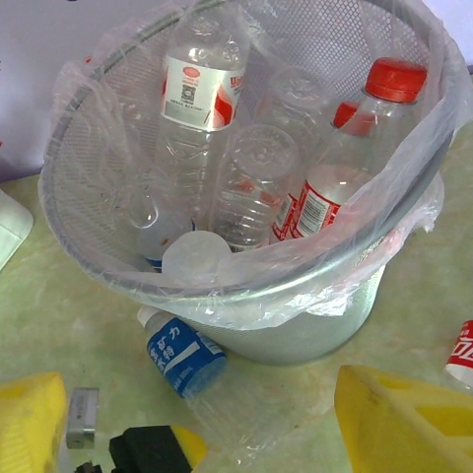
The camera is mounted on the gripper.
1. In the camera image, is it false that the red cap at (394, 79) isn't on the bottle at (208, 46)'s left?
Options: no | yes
no
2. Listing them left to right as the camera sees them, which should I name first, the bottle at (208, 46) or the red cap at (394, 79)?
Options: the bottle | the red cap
the bottle
